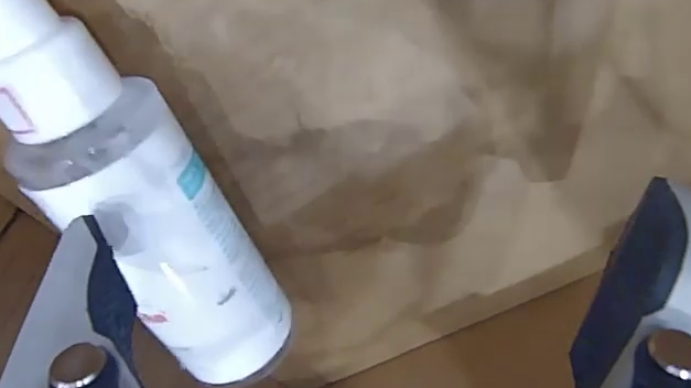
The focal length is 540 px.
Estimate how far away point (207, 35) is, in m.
0.139
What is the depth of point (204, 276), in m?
0.139
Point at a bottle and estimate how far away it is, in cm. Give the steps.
Pixel: (99, 143)
Edge pixels: (31, 201), (166, 106)
Apparent size = √((166 − 31)² + (201 − 106)²) = 165 px
Actual size ≈ 3.6 cm
Depth = focal length × actual size ÷ apparent size = 540 × 3.6 ÷ 165 = 11.8 cm
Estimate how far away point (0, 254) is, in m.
0.155
